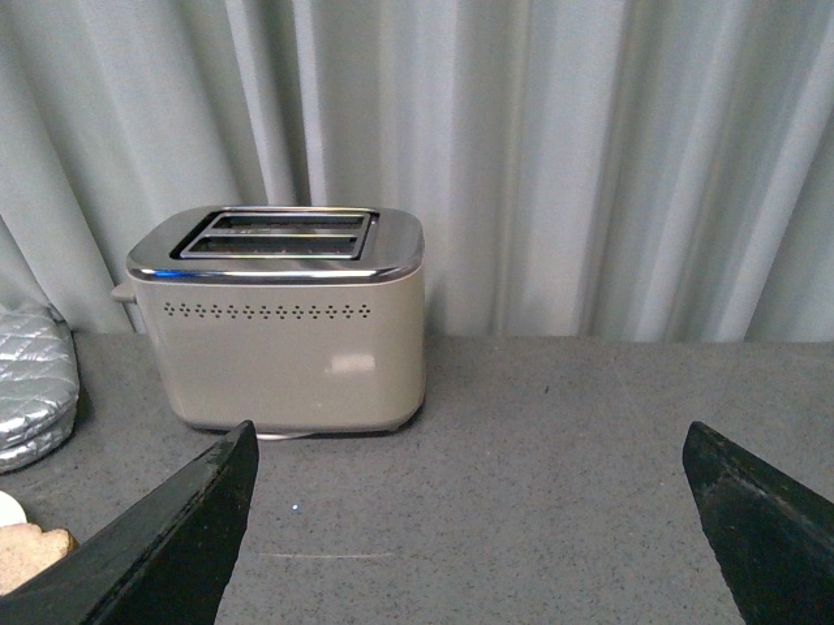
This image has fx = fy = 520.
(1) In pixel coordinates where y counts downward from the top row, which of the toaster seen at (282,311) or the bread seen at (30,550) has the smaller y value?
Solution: the toaster
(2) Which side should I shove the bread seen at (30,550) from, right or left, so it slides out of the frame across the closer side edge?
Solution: right
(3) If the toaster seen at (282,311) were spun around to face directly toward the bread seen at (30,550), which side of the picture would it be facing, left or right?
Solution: left
